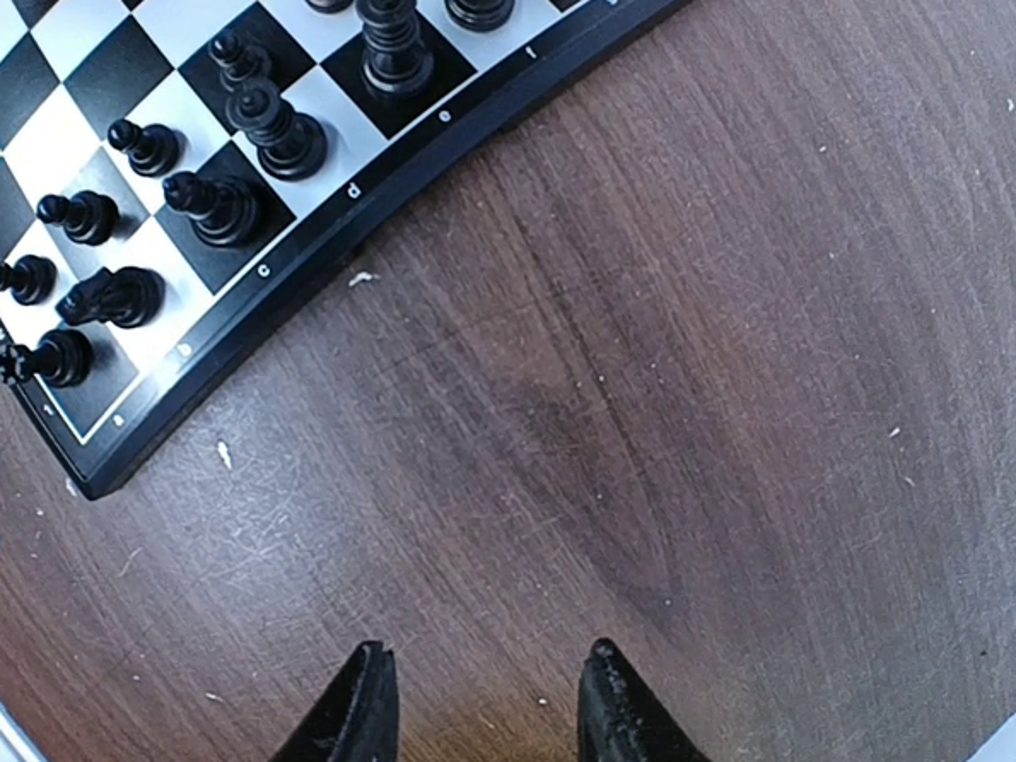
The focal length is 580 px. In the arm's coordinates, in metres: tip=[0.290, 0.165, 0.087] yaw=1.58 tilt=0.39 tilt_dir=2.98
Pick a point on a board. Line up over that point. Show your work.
Board: pixel (50, 45)
Going straight down, the gripper lands at: (468, 530)
Gap right in the picture ~ -0.138 m
Gap up in the picture ~ 0.160 m
Picture right, in the arm's axes = (cos(yaw), sin(yaw)) = (cos(1.58), sin(1.58)) = (-0.009, 1.000)
Picture up, in the arm's axes = (-sin(yaw), cos(yaw)) = (-1.000, -0.009)
Move = gap right * picture right + gap up * picture up = -0.138 * (-0.009, 1.000) + 0.160 * (-1.000, -0.009) = (-0.159, -0.139) m
New position = tip + move = (0.290, 0.165) + (-0.159, -0.139) = (0.131, 0.026) m
Length of the move = sqrt((-0.159)**2 + (-0.139)**2) = 0.211 m
Already lined up (within 0.02 m)? 0.211 >= 0.02, so no
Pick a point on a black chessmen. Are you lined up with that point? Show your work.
Black chessmen: pixel (255, 113)
Going straight down, the gripper lands at: (468, 530)
Gap right in the picture ~ -0.044 m
Gap up in the picture ~ 0.104 m
Picture right, in the arm's axes = (cos(yaw), sin(yaw)) = (cos(1.58), sin(1.58)) = (-0.009, 1.000)
Picture up, in the arm's axes = (-sin(yaw), cos(yaw)) = (-1.000, -0.009)
Move = gap right * picture right + gap up * picture up = -0.044 * (-0.009, 1.000) + 0.104 * (-1.000, -0.009) = (-0.104, -0.045) m
New position = tip + move = (0.290, 0.165) + (-0.104, -0.045) = (0.186, 0.120) m
Length of the move = sqrt((-0.104)**2 + (-0.045)**2) = 0.113 m
Lined up (within 0.02 m)? 0.113 >= 0.02, so no
